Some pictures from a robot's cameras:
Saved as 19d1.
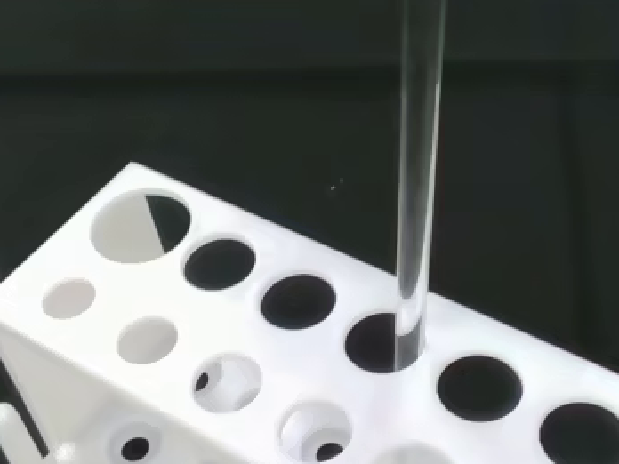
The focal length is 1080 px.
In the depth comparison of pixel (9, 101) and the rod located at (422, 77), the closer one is the rod located at (422, 77).
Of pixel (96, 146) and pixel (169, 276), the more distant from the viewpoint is pixel (96, 146).
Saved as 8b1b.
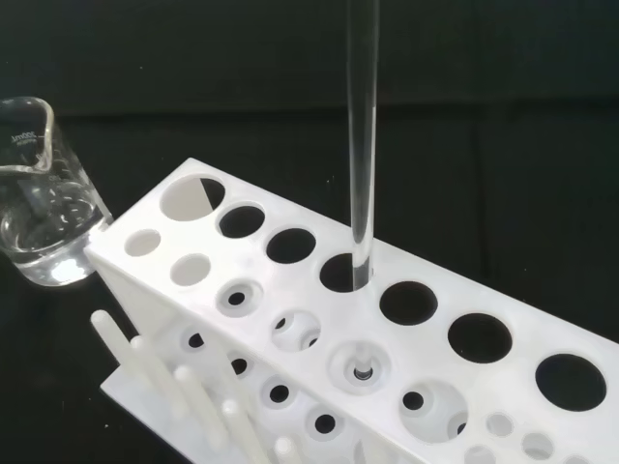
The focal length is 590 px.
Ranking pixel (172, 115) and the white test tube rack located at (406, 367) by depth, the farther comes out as pixel (172, 115).
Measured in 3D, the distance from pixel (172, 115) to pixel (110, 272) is 24.4 cm.
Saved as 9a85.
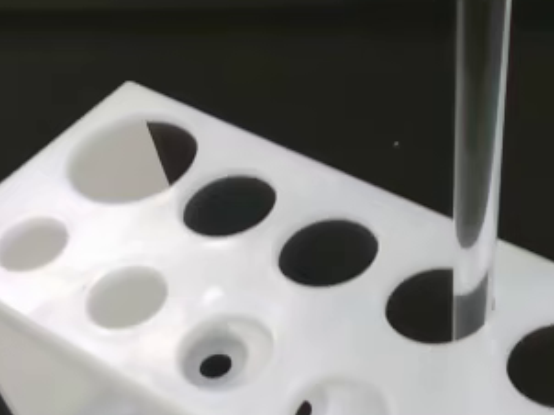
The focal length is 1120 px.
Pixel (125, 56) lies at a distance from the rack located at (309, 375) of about 26.5 cm.
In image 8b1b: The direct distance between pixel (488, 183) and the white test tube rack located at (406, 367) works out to 20.7 cm.
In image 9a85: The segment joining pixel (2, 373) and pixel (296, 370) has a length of 10.0 cm.
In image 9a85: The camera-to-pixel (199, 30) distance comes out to 45.7 cm.
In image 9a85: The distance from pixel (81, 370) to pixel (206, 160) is 5.9 cm.
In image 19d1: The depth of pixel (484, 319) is 29.4 cm.
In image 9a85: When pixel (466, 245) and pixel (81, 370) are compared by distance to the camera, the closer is pixel (466, 245).
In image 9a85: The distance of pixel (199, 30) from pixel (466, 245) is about 27.7 cm.
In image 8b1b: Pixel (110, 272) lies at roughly 26.6 cm from the camera.
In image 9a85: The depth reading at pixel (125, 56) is 45.4 cm.
